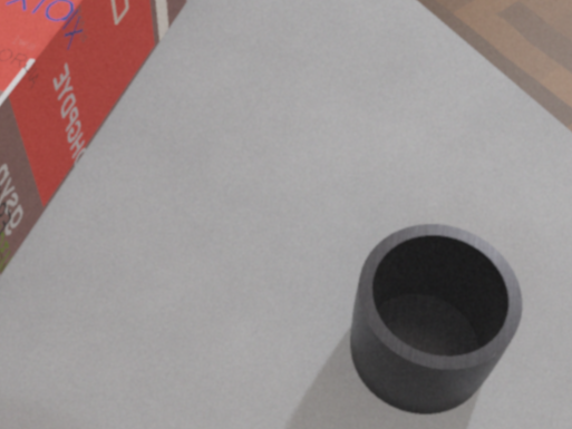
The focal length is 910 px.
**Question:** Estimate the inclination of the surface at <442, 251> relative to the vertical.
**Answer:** roughly 1 deg

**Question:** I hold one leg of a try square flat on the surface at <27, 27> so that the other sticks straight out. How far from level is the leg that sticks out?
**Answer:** roughly 90 deg

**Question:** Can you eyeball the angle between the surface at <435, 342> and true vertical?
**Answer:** roughly 90 deg

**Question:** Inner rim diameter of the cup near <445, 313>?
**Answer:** roughly 4.1 cm

